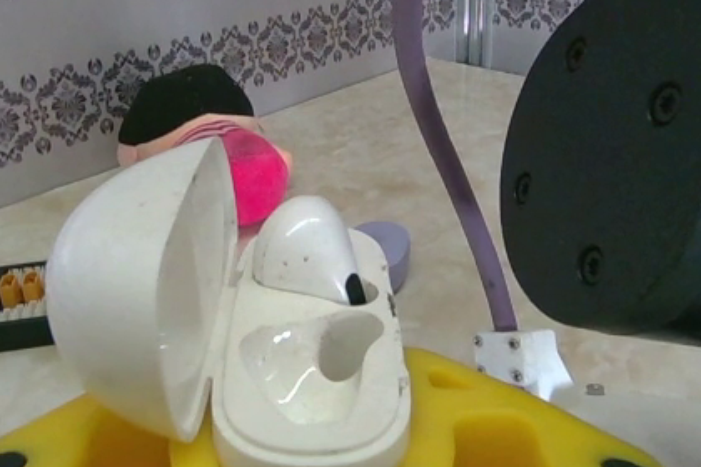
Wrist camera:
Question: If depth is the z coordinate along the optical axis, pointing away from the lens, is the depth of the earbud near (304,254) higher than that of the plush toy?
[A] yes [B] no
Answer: B

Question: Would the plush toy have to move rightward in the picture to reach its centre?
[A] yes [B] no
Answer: A

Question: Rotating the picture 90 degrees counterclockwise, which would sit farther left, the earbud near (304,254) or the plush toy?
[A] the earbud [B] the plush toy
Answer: B

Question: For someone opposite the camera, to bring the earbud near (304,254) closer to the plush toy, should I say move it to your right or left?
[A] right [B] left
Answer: A

